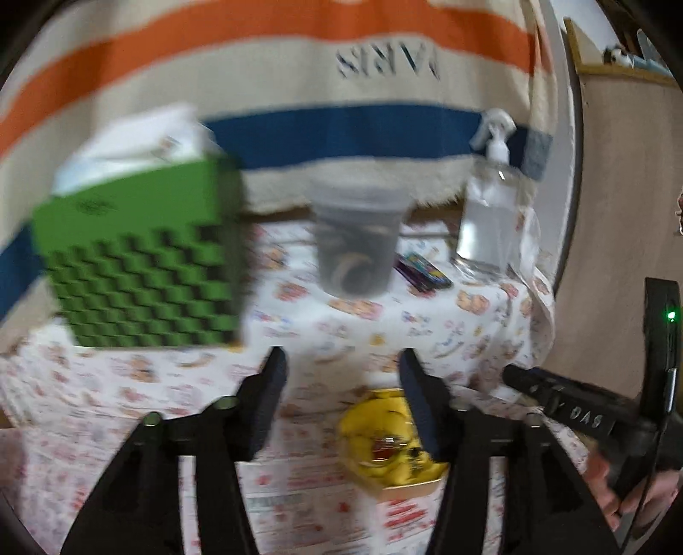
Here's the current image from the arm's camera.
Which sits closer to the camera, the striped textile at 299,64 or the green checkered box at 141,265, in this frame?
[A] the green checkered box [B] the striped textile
[A]

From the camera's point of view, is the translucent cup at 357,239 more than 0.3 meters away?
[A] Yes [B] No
[B]

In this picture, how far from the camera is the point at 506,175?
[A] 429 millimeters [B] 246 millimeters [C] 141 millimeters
[B]

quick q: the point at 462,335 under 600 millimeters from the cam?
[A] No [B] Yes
[B]

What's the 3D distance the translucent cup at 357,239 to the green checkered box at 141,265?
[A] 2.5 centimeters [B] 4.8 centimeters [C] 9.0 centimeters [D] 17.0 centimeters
[D]

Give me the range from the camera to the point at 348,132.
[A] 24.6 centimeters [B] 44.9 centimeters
[A]

